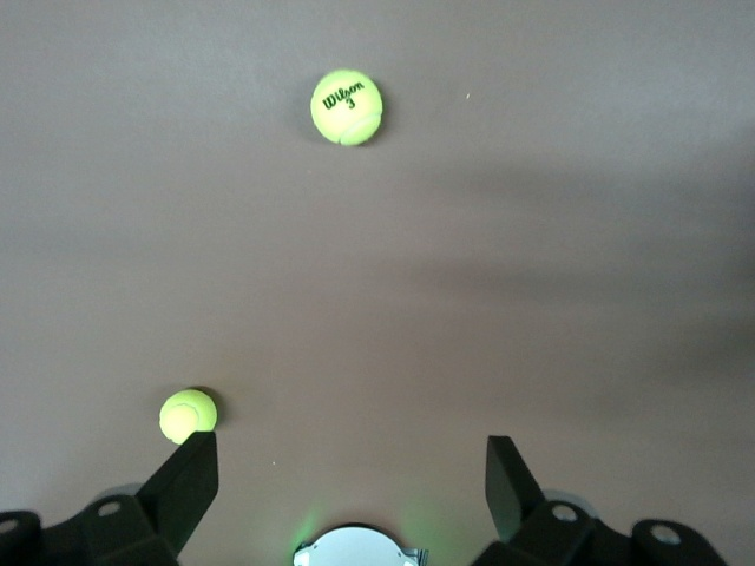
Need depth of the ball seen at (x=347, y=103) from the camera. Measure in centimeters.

41.8 cm

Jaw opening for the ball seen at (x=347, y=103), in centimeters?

6.8 cm

